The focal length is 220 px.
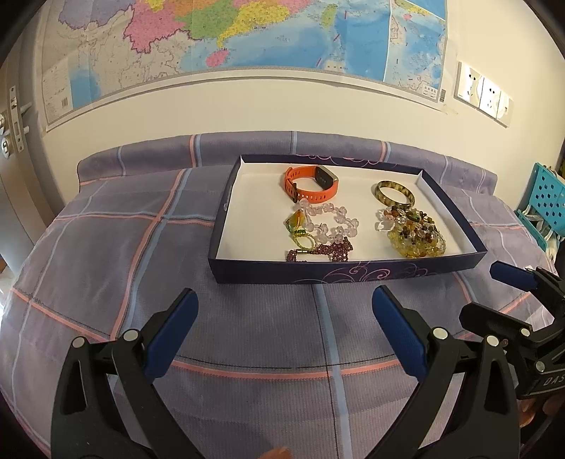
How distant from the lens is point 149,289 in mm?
157

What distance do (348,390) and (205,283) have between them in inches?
5.45

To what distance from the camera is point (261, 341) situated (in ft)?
0.452

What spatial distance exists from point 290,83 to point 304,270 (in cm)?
29.2

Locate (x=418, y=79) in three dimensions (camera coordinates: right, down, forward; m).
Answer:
(0.247, -0.273, 0.271)

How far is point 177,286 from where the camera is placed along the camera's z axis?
0.164m

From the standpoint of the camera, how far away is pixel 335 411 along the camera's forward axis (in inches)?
3.94

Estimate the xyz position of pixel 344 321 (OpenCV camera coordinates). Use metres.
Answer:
(0.046, 0.072, 0.152)

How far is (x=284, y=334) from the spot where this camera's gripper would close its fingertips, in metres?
0.044

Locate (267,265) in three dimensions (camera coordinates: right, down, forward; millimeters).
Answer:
(-13, 27, 156)

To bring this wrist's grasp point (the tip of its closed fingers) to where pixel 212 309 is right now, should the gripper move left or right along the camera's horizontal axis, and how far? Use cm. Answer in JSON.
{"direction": "left", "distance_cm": 5.5}

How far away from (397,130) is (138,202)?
1.469 ft

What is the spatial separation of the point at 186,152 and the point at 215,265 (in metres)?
0.260

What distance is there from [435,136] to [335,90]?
0.237 meters

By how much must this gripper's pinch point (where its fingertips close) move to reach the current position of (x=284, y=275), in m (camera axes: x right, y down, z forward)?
(0.001, 0.002, 0.035)

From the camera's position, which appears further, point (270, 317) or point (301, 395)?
point (270, 317)

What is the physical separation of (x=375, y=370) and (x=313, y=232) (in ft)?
0.471

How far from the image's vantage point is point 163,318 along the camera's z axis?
0.249ft

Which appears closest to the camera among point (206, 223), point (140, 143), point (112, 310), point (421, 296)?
point (112, 310)

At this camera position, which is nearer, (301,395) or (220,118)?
(301,395)

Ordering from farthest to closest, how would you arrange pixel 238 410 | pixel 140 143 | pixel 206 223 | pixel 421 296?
pixel 140 143 → pixel 206 223 → pixel 421 296 → pixel 238 410

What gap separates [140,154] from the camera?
12.60 inches

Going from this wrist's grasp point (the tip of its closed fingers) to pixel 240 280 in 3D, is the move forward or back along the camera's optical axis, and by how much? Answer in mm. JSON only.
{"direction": "forward", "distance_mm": 39}

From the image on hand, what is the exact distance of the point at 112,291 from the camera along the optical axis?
148 mm

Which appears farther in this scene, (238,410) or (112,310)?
(112,310)

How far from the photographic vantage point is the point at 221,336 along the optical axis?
0.138 metres

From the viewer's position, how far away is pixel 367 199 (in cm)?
27.0
